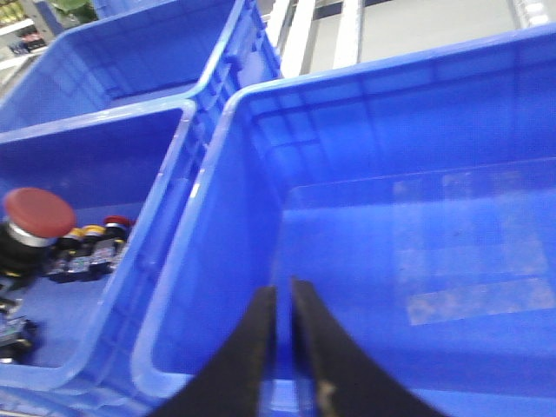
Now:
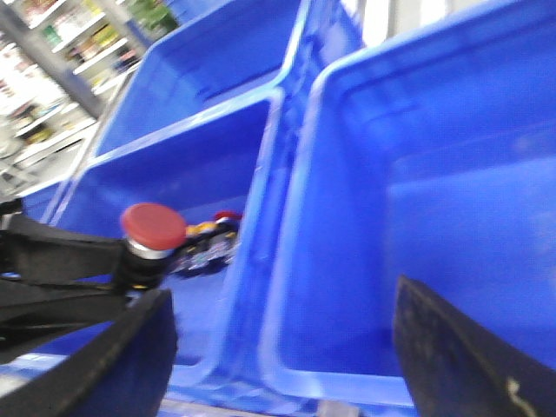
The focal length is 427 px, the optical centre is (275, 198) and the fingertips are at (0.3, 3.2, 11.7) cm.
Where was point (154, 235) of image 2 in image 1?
[38, 221]
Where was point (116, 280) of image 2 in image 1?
out of view
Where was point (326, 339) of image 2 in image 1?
[203, 347]
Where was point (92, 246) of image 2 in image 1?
out of view
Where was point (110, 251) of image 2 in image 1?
out of view
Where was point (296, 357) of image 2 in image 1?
[170, 360]
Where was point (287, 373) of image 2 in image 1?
[158, 375]
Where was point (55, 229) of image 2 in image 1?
out of view
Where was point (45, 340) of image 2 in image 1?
out of view
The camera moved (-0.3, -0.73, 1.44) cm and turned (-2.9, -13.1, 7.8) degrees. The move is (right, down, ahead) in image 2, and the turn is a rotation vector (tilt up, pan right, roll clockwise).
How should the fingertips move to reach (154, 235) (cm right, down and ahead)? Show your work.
Same point in image 1: (38, 221)
Lens distortion: small
Without the rotation = (38, 221) rotated by (2.9, 13.1, -7.8) degrees = (157, 221)
Disparity in y = 221 - 235 = -14 px
Pixels from centre = 221 - 198 = 23 px
Depth = (focal length · move down - pixels from centre · move ahead) / disparity = (427 · (-0.73) - 23 · 1.44) / (-14) = (-311.71 - 33.12) / (-14) = -344.83 / (-14) = 24.6 cm
Right of the camera = (x - centre x) · depth / focal length = (154 - 275) · 24.6 / 427 = -7.0 cm
Down from the camera = (y - centre y) · depth / focal length = (235 - 198) · 24.6 / 427 = 2.1 cm
From the fingertips = (right, down, depth) - fingertips = (-7.0, 2.1, 24.6) - (0.3, 3.2, 11.7) = (-7.3, -1.1, 12.9) cm
Between the fingers? no
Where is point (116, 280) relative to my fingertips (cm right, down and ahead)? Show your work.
Same point in image 1: out of view, so can't triangulate
Depth by eye ≈ 26.0 cm
Right of the camera = (x - centre x) · depth / focal length = (116 - 275) · 26.0 / 427 = -9.7 cm
Down from the camera = (y - centre y) · depth / focal length = (280 - 198) · 26.0 / 427 = 5.0 cm
From the fingertips = (right, down, depth) - fingertips = (-9.7, 5.0, 26.0) - (0.3, 3.2, 11.7) = (-10.0, 1.8, 14.3) cm
Between the fingers? no
